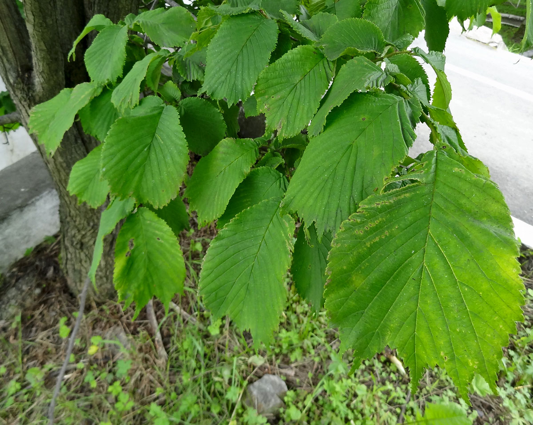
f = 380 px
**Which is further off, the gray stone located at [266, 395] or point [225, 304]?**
The gray stone located at [266, 395].

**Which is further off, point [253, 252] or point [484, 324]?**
Point [253, 252].

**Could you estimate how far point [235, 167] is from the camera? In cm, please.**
35.8 centimetres.

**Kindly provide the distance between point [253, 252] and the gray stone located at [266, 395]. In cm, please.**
48.8 centimetres.

